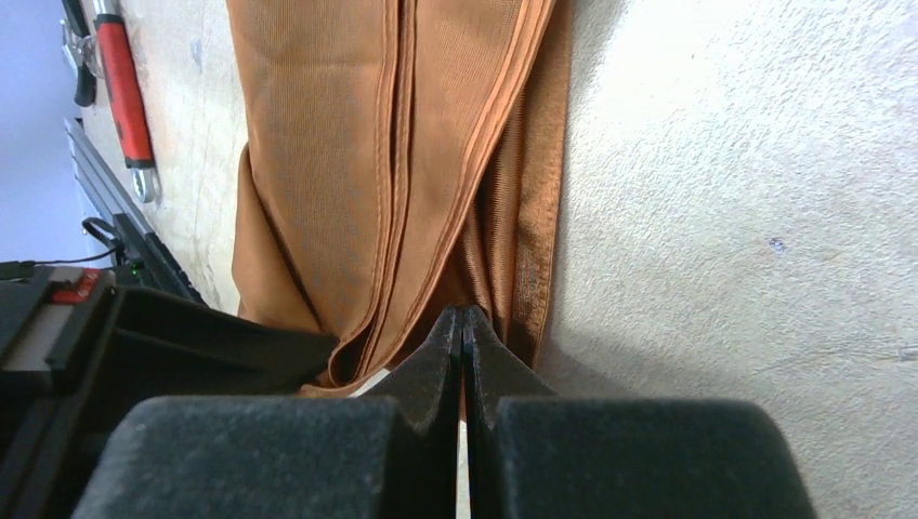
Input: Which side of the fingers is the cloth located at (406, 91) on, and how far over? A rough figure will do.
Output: Left 2 centimeters
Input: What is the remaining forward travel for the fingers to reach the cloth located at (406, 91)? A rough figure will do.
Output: About 5 centimeters
